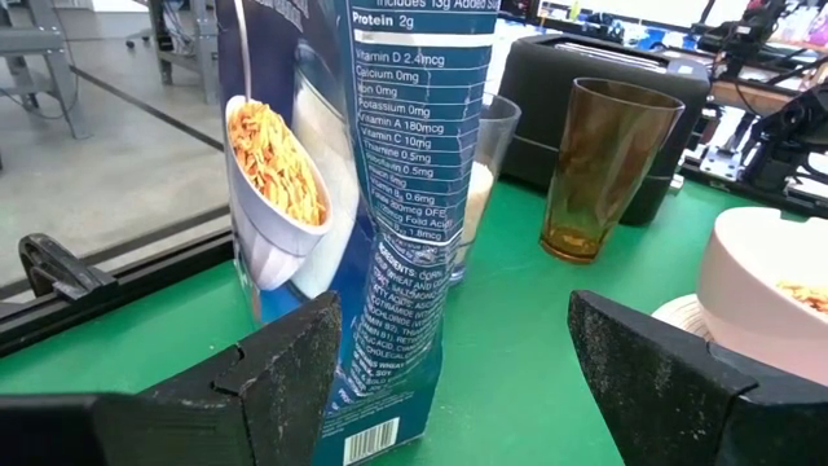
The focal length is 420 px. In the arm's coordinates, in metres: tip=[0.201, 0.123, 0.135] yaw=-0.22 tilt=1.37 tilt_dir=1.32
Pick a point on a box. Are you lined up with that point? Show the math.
Box: pixel (390, 194)
Spot straight below the gripper: below the picture
Error right in the picture ≈ -0.020 m
Error up in the picture ≈ 0.027 m
Picture right, in the arm's axes = (cos(yaw), sin(yaw)) = (cos(-0.22), sin(-0.22)) = (0.976, -0.218)
Picture up, in the arm's axes = (-sin(yaw), cos(yaw)) = (0.218, 0.976)
Move = error right × picture right + error up × picture up = -0.020 × (0.976, -0.218) + 0.027 × (0.218, 0.976) = (-0.014, 0.031) m
New position = tip + move = (0.201, 0.123) + (-0.014, 0.031) = (0.187, 0.154) m
Distance to move = √((-0.014)² + 0.031²) = 0.034 m
Lined up (within 0.02 m)? 0.034 ≥ 0.02, so no
